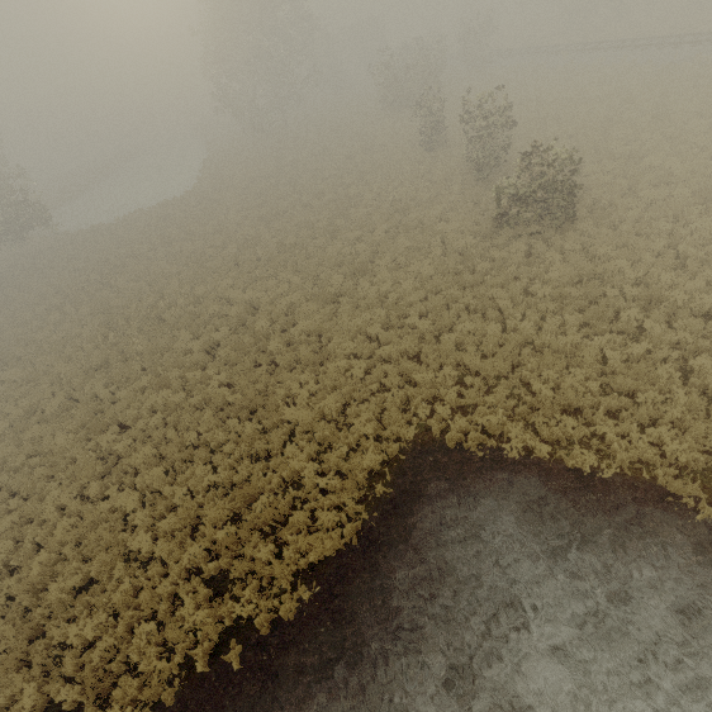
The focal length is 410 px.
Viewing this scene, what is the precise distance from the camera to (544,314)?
42.3 ft

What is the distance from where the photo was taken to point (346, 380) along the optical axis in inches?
506

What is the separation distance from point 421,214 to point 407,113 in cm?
1900

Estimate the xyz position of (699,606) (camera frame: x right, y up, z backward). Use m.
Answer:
(5.84, -4.26, -6.87)

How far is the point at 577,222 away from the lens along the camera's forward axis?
15.7 m

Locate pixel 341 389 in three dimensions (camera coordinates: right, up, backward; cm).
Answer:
(-47, -109, -1292)

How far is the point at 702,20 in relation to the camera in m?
30.2

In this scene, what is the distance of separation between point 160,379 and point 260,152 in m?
31.4

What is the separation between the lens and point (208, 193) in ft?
111

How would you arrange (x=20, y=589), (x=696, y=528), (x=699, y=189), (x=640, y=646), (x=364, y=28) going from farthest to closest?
(x=364, y=28) > (x=699, y=189) > (x=20, y=589) > (x=696, y=528) > (x=640, y=646)

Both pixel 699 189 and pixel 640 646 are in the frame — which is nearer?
pixel 640 646

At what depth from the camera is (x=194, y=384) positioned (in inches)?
579

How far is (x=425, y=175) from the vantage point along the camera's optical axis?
22695mm

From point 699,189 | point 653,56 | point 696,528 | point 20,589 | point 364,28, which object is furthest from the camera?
point 364,28

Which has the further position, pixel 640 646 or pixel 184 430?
pixel 184 430

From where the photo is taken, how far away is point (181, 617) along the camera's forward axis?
8.66 m

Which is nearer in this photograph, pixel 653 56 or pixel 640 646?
pixel 640 646

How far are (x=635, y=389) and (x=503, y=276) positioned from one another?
5.72m

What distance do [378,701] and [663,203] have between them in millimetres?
17932

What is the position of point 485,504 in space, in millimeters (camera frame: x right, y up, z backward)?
(2909, -3354, -9038)

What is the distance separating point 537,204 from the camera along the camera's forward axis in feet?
55.7
